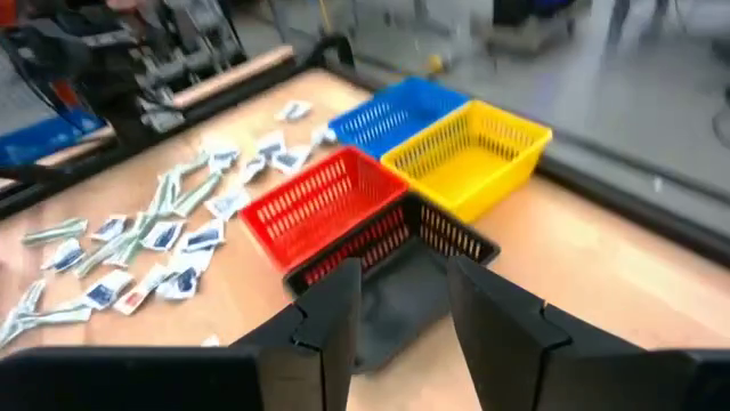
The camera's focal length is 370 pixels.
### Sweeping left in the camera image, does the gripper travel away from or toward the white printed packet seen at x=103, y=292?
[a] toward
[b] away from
a

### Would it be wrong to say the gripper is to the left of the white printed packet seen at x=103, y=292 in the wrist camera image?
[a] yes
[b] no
a

